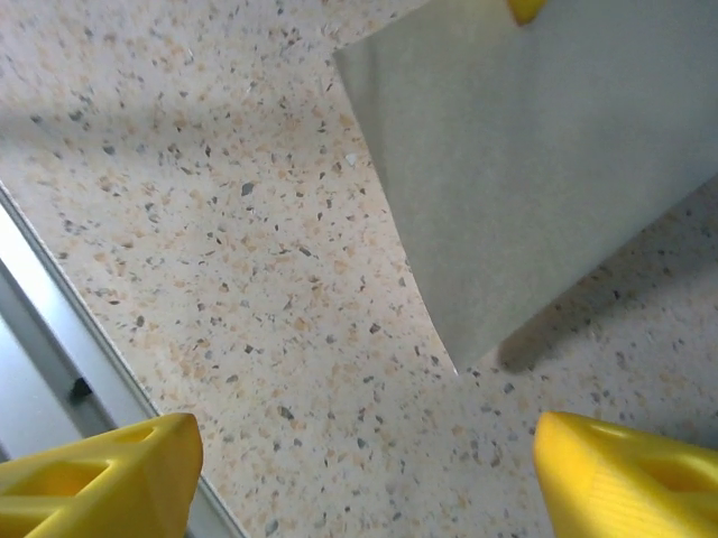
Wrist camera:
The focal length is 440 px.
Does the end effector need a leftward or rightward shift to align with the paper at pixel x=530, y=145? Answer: Right, I think.
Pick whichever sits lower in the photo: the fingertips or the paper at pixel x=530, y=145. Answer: The fingertips are lower in the photo.
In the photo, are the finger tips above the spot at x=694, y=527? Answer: Yes.
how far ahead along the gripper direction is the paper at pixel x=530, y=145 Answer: It's 8 centimetres.
